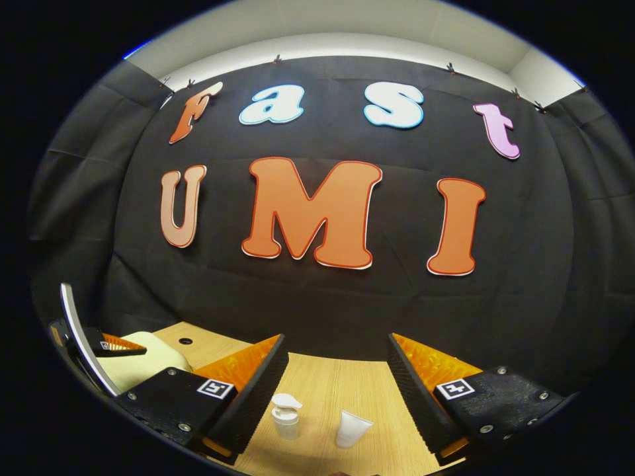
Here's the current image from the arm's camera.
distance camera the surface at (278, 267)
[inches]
22.7 inches
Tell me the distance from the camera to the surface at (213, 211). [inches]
23.7 inches
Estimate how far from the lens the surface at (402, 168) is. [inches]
19.7 inches
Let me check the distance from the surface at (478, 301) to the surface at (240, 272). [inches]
29.2 inches
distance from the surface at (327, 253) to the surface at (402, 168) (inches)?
12.7 inches
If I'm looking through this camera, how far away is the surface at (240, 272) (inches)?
23.7 inches
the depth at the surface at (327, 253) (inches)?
21.4 inches
